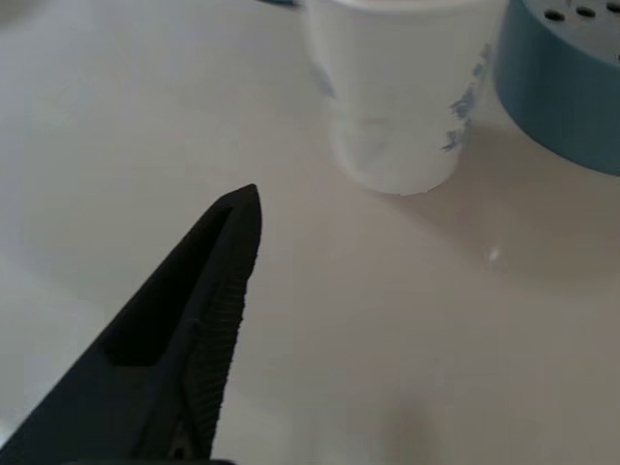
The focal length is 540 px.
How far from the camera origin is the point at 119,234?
0.745ft

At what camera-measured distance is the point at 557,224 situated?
203 mm

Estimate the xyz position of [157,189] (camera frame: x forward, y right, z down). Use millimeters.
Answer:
(238, -61, -18)

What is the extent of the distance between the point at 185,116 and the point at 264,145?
0.043 metres

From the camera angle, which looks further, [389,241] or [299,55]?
[299,55]

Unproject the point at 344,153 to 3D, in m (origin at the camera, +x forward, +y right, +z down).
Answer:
(0.217, 0.014, -0.032)

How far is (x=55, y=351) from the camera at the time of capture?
0.200 m

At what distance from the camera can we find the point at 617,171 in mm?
210

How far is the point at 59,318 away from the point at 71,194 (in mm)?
58

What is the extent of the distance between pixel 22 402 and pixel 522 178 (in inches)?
7.76

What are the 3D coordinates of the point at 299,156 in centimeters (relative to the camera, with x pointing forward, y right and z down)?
(24.1, -0.3, -3.3)

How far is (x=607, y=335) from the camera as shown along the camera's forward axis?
0.571ft

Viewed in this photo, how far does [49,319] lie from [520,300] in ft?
0.545

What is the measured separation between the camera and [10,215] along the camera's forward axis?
239 millimetres

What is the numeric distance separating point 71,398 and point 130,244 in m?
0.151

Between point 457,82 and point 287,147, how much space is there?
0.094m

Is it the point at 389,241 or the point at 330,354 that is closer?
the point at 330,354

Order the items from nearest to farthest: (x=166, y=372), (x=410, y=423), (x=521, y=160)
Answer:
(x=166, y=372)
(x=410, y=423)
(x=521, y=160)

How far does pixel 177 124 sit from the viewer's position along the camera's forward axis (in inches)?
10.30

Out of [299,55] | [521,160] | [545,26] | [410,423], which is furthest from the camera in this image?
[299,55]

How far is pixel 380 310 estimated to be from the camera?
0.630 feet

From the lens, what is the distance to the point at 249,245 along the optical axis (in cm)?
12.1
